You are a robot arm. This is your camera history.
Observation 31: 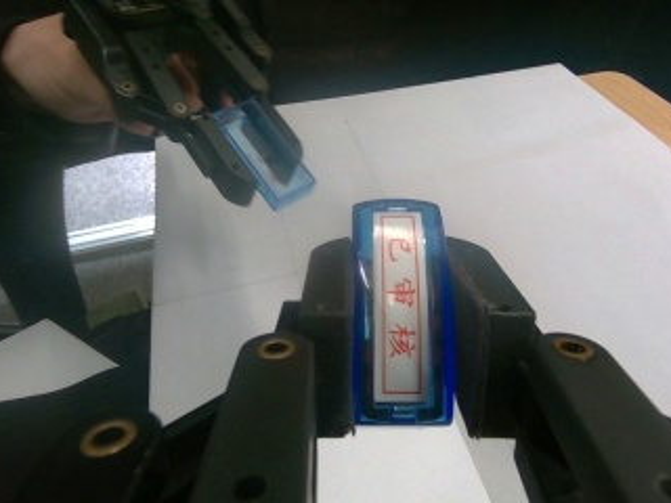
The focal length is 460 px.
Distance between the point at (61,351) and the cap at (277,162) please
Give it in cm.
roughly 25.9 cm
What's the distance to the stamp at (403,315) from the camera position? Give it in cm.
Looks like 8.5 cm.
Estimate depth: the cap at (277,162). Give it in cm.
It's roughly 22.0 cm from the lens.
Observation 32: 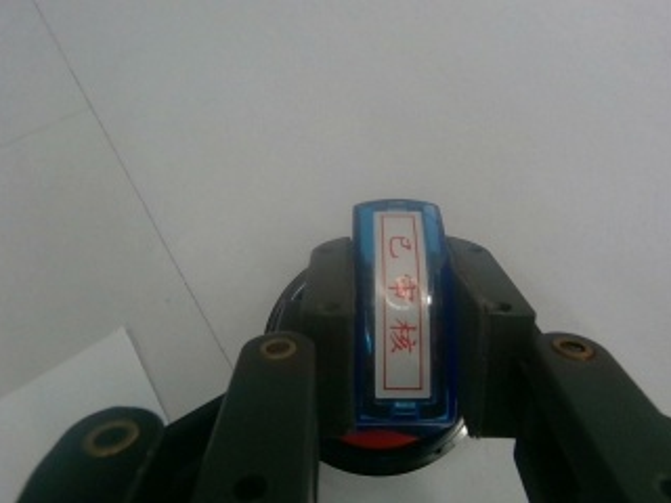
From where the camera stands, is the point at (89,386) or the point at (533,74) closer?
The point at (89,386), by the look of it.
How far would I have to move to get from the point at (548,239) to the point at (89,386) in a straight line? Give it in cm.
I get 16.5 cm.
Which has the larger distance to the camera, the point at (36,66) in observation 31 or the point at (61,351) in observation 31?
The point at (61,351) in observation 31 is further.
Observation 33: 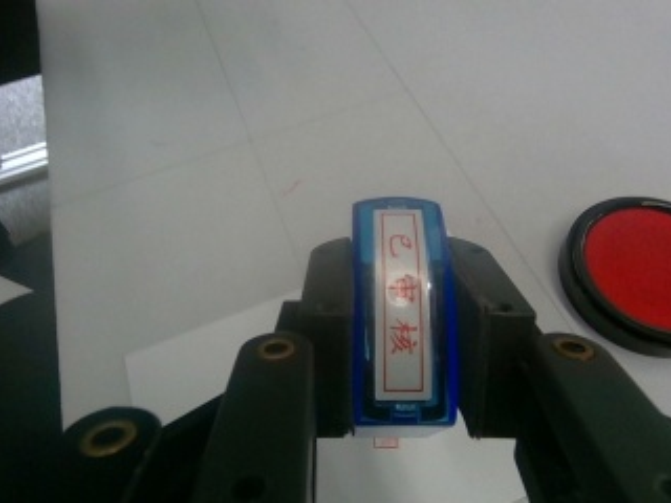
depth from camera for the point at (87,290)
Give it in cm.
Roughly 21.1 cm from the viewpoint.
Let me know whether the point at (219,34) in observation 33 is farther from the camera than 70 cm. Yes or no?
no
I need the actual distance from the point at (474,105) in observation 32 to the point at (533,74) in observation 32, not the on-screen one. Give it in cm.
~3.4 cm
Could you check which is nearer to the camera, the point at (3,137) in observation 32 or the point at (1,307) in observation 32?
Going with the point at (1,307) in observation 32.
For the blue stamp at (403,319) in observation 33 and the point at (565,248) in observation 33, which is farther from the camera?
That's the point at (565,248) in observation 33.
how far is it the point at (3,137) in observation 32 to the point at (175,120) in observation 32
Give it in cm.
Best guess: 6.7 cm.
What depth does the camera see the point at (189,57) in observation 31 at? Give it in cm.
Depth: 23.8 cm.
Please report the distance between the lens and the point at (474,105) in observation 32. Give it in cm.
The point at (474,105) in observation 32 sits about 19.0 cm away.
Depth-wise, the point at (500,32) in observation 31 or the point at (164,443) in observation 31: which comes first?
Should be the point at (164,443) in observation 31.
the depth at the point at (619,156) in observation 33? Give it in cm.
The depth is 22.0 cm.
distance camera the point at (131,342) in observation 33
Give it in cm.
19.6 cm, roughly.
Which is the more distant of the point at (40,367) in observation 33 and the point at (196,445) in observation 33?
The point at (40,367) in observation 33 sits farther back.
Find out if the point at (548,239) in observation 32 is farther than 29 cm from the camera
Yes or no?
no
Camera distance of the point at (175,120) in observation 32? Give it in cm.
The camera is 18.8 cm from the point at (175,120) in observation 32.
